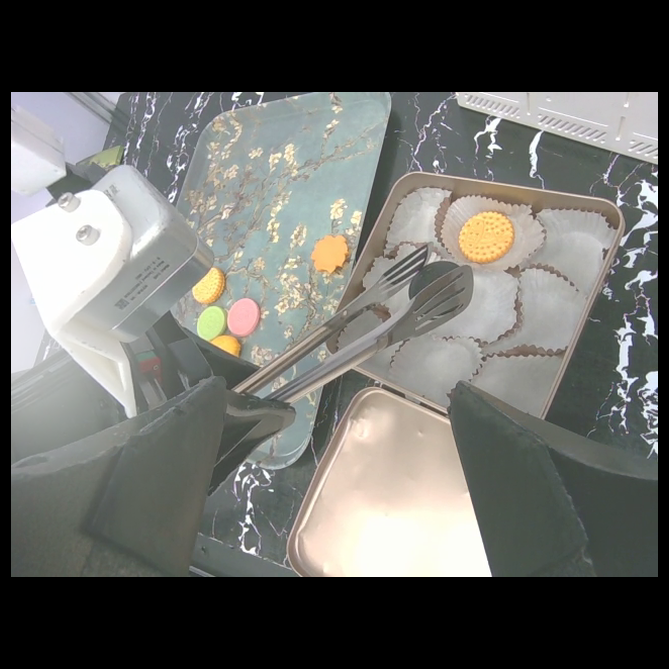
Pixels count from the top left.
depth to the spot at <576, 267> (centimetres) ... 29.8
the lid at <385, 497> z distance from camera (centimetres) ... 34.7
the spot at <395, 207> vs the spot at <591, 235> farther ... spot at <395, 207>
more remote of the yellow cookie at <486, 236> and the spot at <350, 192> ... spot at <350, 192>
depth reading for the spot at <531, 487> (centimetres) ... 8.6
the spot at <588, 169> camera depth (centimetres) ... 33.8
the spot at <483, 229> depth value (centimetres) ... 35.2
